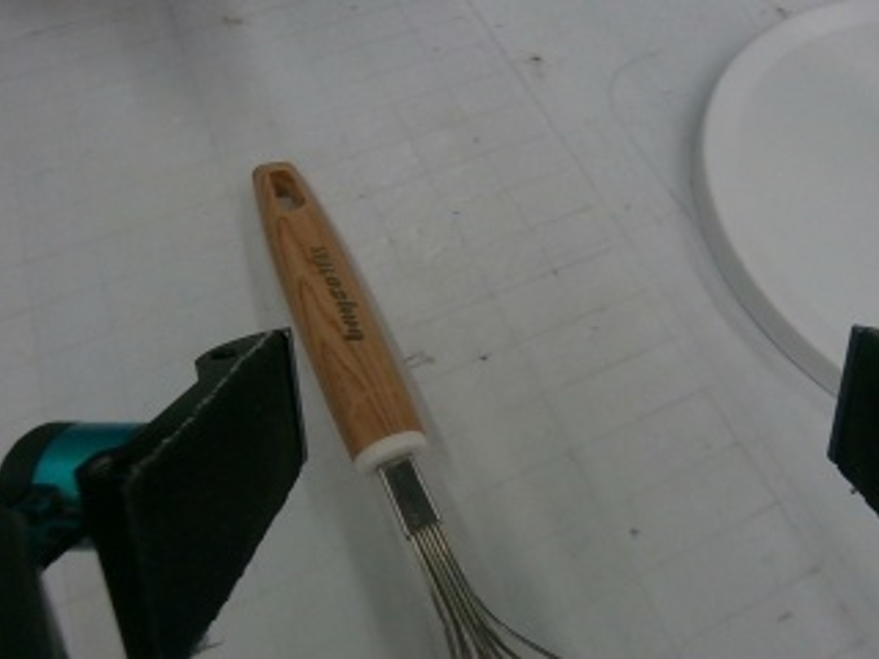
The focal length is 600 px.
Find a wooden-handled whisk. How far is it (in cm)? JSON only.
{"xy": [330, 303], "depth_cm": 17.4}
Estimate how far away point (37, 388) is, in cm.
18.5
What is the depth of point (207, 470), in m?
0.07
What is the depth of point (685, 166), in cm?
22.8
